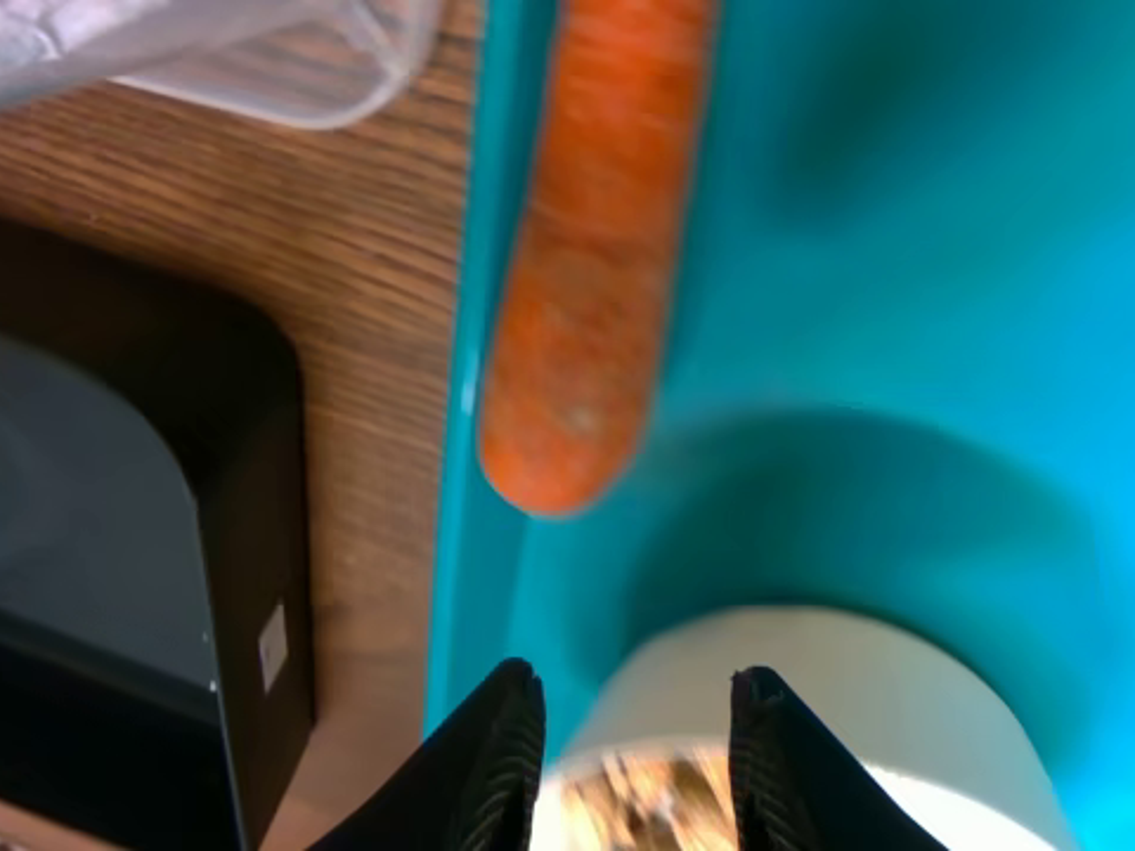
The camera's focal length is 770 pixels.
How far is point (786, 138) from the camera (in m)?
0.117
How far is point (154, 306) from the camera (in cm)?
15.2
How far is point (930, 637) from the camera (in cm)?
15.9
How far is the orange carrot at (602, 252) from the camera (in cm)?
11.4
